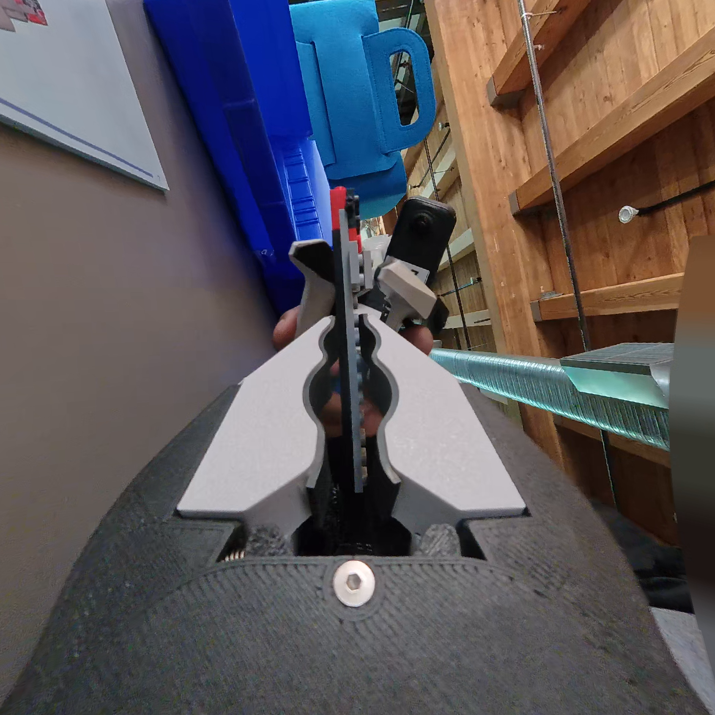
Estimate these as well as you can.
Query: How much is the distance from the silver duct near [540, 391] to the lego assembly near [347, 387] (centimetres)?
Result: 325 cm or so.
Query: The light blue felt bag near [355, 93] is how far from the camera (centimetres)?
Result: Looks like 57 cm.
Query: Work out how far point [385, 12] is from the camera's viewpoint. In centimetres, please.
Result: It's 428 cm away.
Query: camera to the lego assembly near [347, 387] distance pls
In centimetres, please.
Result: 13 cm.
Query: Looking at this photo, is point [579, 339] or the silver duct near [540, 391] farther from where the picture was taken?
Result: Point [579, 339] is deeper.
